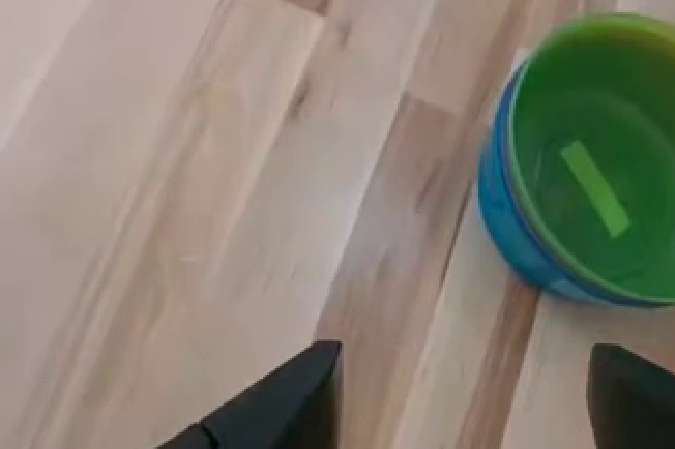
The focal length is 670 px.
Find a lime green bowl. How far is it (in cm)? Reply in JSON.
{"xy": [640, 152], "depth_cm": 30.9}
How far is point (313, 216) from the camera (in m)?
0.28
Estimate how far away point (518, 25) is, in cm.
33.1
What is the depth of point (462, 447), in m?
0.27
